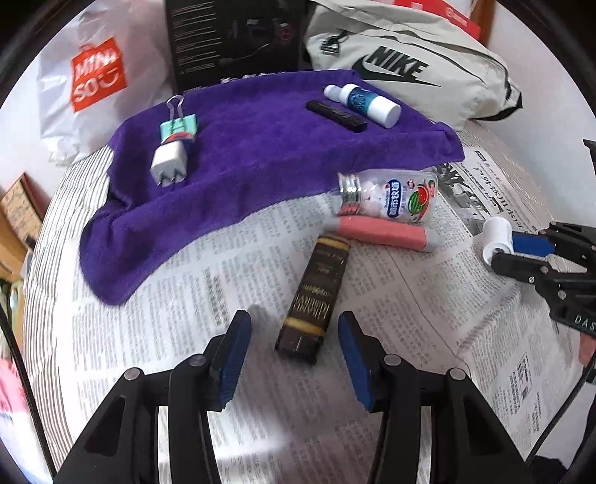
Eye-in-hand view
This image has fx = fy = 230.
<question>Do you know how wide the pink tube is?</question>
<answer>Roughly 18 mm</answer>
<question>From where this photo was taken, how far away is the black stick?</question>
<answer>Roughly 220 mm</answer>
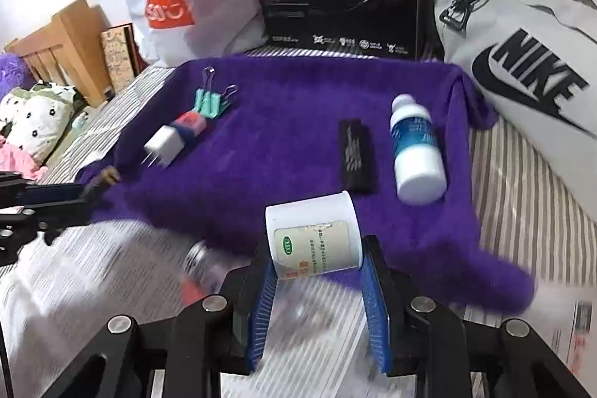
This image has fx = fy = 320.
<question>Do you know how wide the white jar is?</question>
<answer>Roughly 31 mm</answer>
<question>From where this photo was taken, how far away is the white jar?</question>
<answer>Roughly 105 mm</answer>
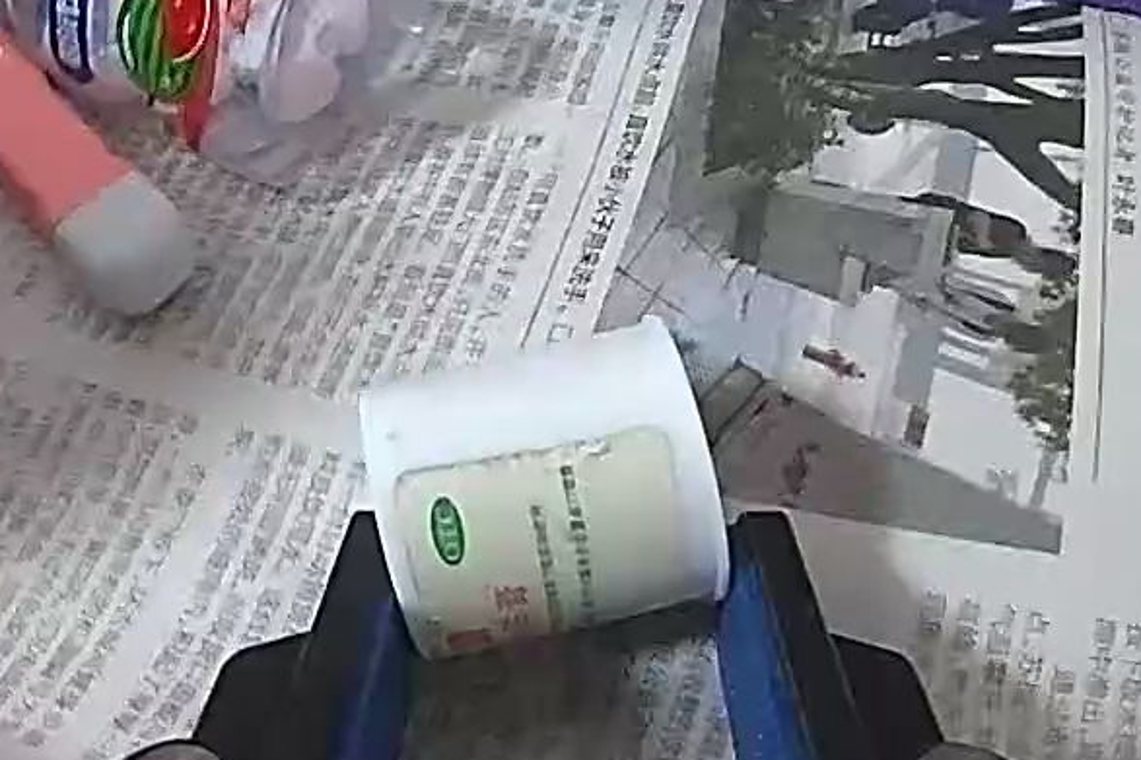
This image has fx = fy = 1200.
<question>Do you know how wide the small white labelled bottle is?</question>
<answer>Roughly 30 mm</answer>
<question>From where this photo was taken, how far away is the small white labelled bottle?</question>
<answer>Roughly 103 mm</answer>
